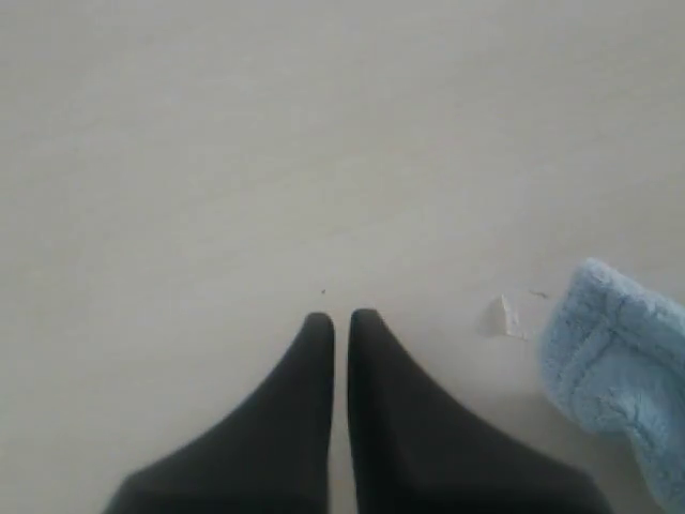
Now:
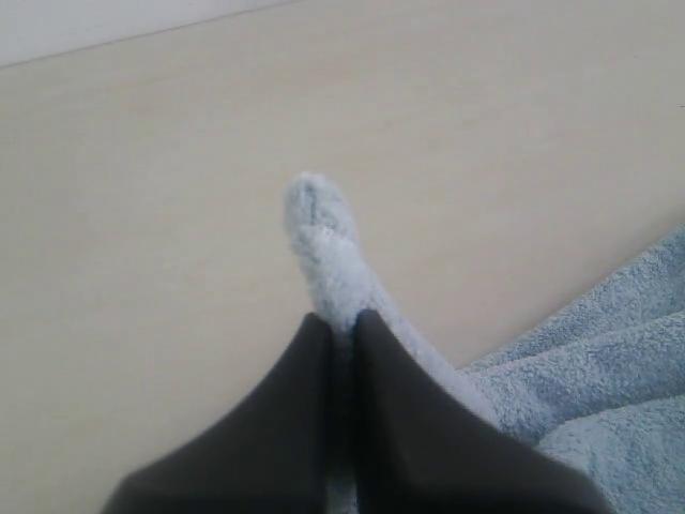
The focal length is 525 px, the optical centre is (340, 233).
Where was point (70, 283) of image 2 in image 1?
[61, 99]
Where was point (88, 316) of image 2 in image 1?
[78, 134]
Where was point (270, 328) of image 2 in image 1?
[265, 147]
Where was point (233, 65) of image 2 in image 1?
out of view
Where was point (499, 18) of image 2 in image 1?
out of view
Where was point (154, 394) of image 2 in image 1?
[140, 215]
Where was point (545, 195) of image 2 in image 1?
out of view
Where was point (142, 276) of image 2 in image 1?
[132, 90]
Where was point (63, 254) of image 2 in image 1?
[55, 68]
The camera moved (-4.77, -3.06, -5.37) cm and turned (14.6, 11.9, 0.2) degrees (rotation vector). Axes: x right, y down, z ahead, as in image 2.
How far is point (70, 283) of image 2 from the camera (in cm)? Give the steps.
In image 1: (61, 99)
Lens distortion: small
Without the rotation = (61, 99) rotated by (-14.6, -11.9, -0.2) degrees = (-86, 228)
Shift in x = -86 - 70 = -156 px
Pixels from centre = -86 - 340 = -426 px
Depth = (focal length × move right - pixels from centre × move ahead) / shift = (525 × (-4.77) - (-426) × (-5.37)) / (-156) = (-2504.25 - 2287.62) / (-156) = -4791.87 / (-156) = 30.7 cm
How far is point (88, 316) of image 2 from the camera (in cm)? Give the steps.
In image 1: (78, 134)
Lens distortion: small
Without the rotation = (78, 134) rotated by (-14.6, -11.9, -0.2) degrees = (-71, 266)
Shift in x = -71 - 88 = -159 px
Pixels from centre = -71 - 340 = -411 px
Depth = (focal length × move right - pixels from centre × move ahead) / shift = (525 × (-4.77) - (-411) × (-5.37)) / (-159) = (-2504.25 - 2207.07) / (-159) = -4711.32 / (-159) = 29.6 cm
